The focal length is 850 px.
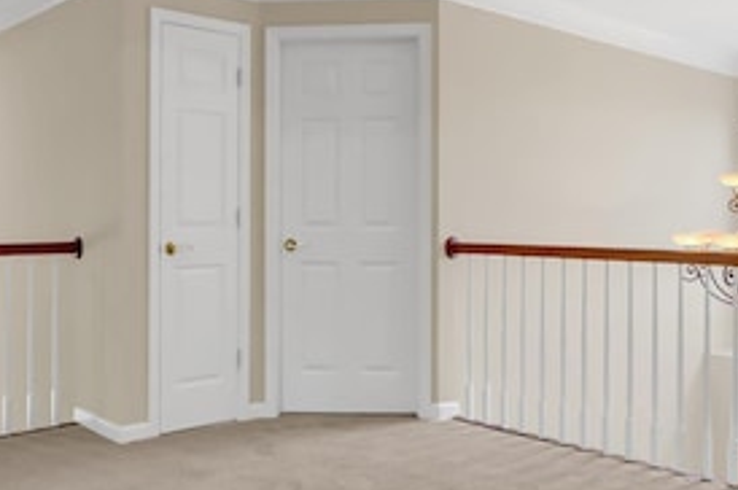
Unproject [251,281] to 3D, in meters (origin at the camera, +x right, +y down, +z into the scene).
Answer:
(-0.63, 0.19, 4.64)

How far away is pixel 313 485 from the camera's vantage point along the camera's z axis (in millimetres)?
3493

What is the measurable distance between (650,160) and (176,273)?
12.0ft

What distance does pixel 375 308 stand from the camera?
469 cm

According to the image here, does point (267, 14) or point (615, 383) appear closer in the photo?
point (267, 14)

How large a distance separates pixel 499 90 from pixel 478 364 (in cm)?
158

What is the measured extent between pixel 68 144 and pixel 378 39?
1.76 metres

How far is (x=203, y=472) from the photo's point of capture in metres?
3.67

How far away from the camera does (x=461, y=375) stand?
4694 mm

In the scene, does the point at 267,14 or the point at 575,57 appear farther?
the point at 575,57

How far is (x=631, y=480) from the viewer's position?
3.56 m

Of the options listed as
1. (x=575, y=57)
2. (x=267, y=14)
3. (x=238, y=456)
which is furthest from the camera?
(x=575, y=57)

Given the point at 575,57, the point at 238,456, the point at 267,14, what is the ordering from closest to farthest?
the point at 238,456 < the point at 267,14 < the point at 575,57

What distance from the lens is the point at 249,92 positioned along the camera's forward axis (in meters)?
4.58

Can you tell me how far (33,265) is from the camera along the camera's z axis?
4.75 metres

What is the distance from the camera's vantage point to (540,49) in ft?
17.1

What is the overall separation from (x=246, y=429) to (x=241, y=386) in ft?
0.94

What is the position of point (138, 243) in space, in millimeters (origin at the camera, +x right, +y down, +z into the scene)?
(-1132, -13, 4199)

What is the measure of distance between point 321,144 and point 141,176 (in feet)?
3.33

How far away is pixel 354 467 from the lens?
3745 mm

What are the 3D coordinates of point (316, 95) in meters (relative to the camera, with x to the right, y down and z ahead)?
(-0.29, -0.83, 4.68)

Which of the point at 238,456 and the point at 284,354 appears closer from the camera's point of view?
the point at 238,456

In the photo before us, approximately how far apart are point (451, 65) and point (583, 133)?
1.37 m
